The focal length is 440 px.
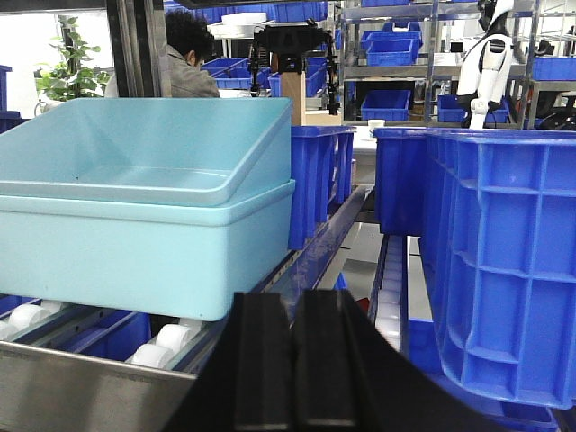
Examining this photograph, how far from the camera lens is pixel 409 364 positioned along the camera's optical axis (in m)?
0.084

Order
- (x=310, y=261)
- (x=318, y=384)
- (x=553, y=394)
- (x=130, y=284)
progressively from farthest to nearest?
(x=310, y=261) > (x=130, y=284) > (x=553, y=394) > (x=318, y=384)

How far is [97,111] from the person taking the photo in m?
0.626

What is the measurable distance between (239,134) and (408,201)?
30.1 centimetres

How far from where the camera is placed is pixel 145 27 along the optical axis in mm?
769

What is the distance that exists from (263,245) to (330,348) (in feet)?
1.246

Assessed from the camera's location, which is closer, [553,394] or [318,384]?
[318,384]

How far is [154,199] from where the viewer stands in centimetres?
36.3

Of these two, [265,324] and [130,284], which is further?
[130,284]

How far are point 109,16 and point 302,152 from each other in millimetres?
460

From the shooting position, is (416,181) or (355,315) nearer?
(355,315)

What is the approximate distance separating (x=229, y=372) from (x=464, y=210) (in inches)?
9.99

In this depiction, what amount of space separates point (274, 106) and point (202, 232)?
0.831 feet

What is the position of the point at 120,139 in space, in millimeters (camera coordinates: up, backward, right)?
(87, -636, -237)

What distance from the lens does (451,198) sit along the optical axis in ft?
1.159

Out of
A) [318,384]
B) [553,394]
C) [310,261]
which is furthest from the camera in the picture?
[310,261]

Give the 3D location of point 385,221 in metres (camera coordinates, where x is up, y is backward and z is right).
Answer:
(-0.034, -0.737, 0.164)

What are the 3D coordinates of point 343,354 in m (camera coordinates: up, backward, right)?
(-0.031, -0.092, 0.012)

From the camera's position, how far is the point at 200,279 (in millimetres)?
374

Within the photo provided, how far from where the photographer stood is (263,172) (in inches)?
17.96

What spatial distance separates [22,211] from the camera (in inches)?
15.85

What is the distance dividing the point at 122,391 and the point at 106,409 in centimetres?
1.5

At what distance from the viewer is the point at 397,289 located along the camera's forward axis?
51.5 centimetres
